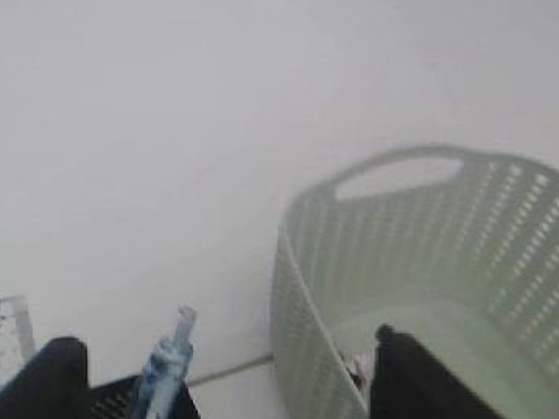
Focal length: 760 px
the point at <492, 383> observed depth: 38.1 cm
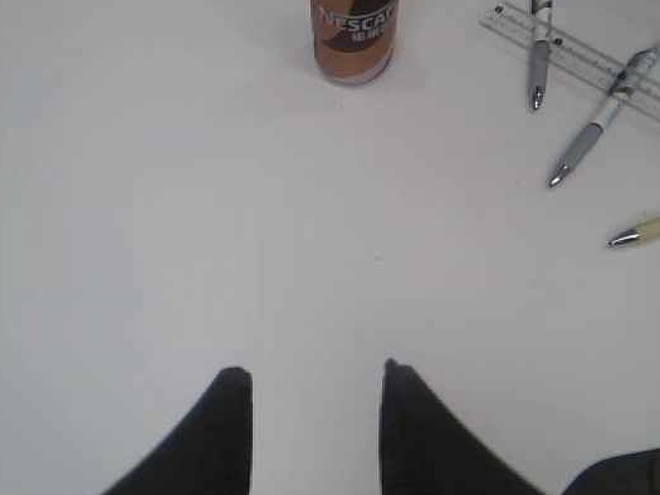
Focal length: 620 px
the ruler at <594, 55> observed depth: 46.0 cm
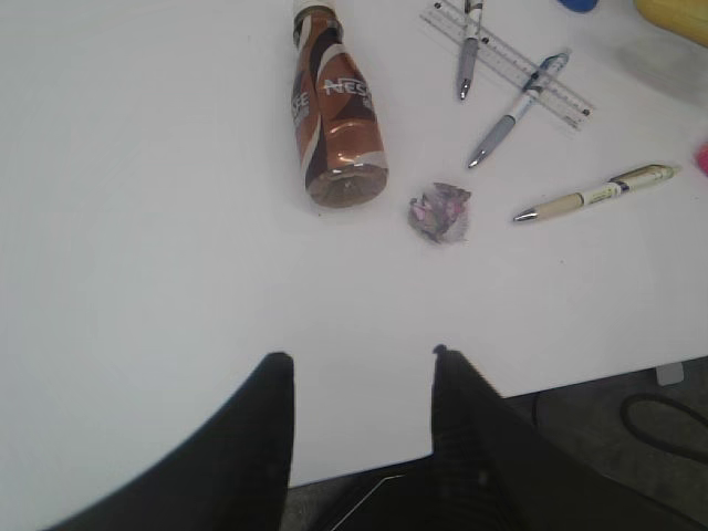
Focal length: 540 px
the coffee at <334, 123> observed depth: 34.9 cm
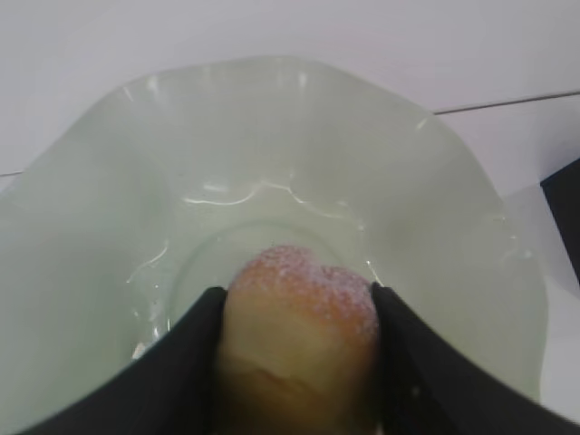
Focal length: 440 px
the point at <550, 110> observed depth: 26.5 cm
